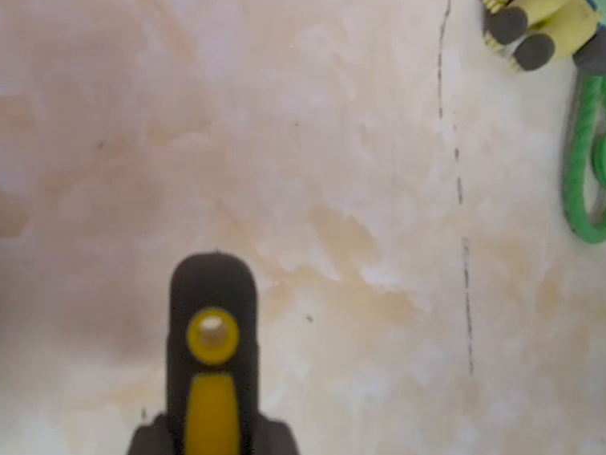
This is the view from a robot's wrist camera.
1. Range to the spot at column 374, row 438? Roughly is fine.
Around 18 centimeters
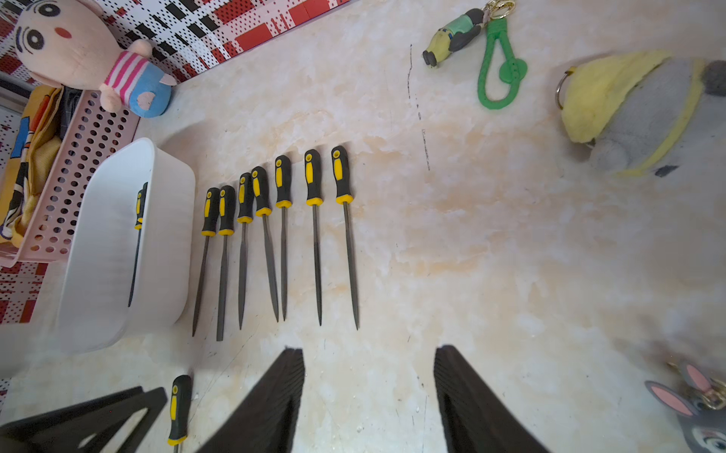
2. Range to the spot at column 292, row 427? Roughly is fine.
Around 9 centimeters
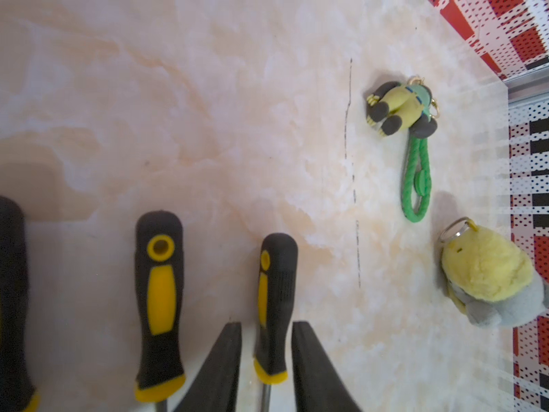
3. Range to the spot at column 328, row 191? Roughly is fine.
Around 15 centimeters
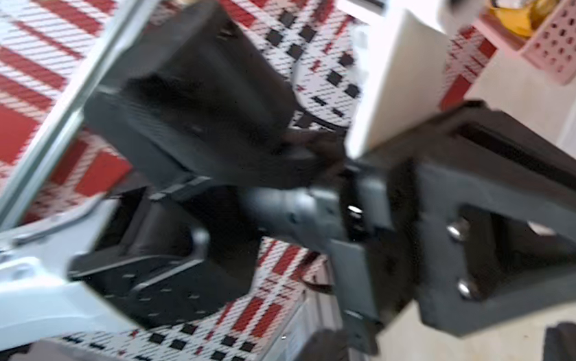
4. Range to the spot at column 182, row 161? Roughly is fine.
Around 21 centimeters
